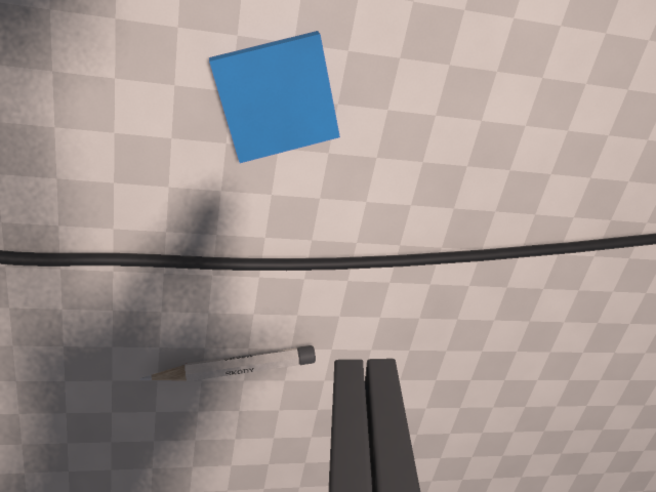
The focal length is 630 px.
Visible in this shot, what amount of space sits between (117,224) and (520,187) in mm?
216

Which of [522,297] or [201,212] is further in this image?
[522,297]

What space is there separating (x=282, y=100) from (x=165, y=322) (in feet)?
0.470

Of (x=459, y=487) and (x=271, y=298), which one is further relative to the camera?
(x=459, y=487)

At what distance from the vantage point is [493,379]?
16.78 inches

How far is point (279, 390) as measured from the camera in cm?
39.3

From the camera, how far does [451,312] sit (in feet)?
1.268

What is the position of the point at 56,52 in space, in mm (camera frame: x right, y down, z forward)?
(-115, -82, 265)

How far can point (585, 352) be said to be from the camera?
1.409ft

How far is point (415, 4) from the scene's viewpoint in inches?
11.17

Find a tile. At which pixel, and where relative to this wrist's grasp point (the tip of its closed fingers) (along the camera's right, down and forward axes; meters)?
[276, 96], offset (-0.031, -0.095, 0.155)

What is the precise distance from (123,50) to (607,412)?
41.5 centimetres

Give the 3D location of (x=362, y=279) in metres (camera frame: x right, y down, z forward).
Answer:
(0.020, 0.019, 0.360)

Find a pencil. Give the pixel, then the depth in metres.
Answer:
(238, 365), 0.364 metres

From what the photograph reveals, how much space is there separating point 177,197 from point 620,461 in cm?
41.9

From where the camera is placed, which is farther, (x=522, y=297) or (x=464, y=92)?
(x=522, y=297)

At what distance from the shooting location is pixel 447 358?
407mm

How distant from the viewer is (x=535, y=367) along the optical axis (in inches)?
16.85

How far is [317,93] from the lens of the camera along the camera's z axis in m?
0.290
